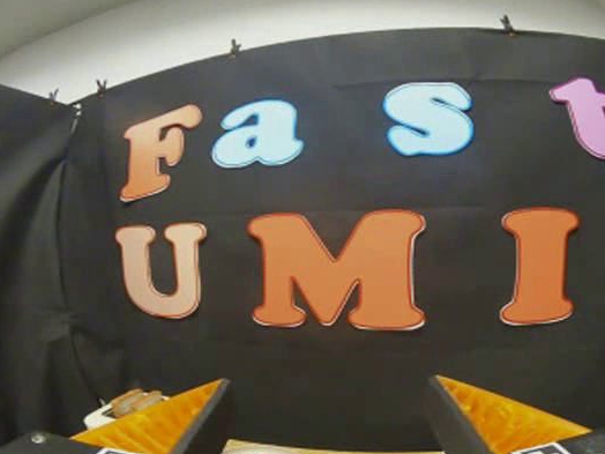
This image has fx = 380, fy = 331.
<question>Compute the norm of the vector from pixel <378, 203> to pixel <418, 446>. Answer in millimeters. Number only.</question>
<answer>552</answer>
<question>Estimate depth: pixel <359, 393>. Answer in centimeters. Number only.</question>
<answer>64.8</answer>
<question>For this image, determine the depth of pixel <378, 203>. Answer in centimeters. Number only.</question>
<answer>68.8</answer>
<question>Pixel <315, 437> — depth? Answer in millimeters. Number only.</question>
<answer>656</answer>
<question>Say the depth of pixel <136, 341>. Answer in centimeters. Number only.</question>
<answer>82.0</answer>
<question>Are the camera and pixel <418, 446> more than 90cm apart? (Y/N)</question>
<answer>N</answer>
